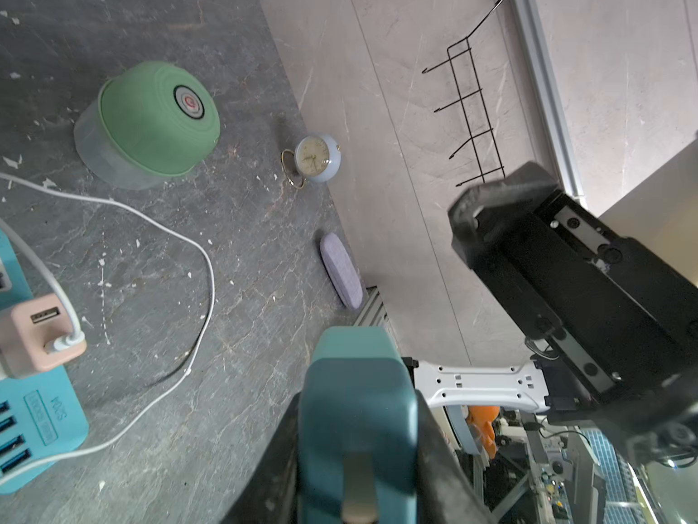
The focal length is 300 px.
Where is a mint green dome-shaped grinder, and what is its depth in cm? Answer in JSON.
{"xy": [149, 121], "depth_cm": 24.5}
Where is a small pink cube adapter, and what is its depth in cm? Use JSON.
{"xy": [34, 338], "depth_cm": 17.3}
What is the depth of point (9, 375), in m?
0.19
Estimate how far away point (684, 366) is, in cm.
11.8
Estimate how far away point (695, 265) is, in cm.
12.2
